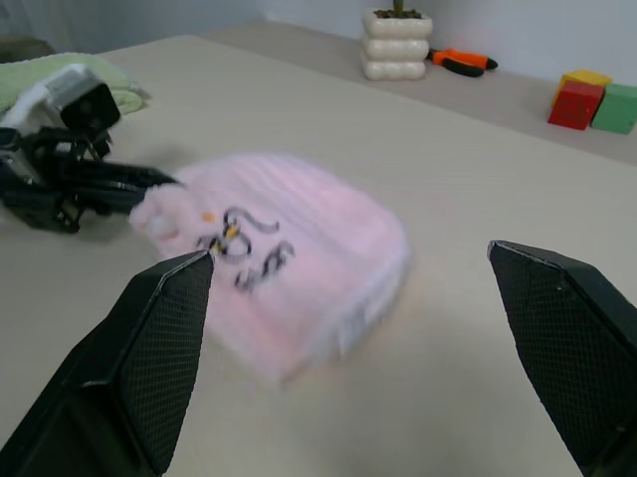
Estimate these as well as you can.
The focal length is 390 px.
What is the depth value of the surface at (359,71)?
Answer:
23.1 inches.
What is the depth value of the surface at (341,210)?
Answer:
10.3 inches.
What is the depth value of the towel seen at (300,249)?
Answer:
9.0 inches.
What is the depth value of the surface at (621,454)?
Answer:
2.5 inches.
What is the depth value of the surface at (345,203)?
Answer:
10.4 inches.
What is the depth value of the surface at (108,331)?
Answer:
2.5 inches.
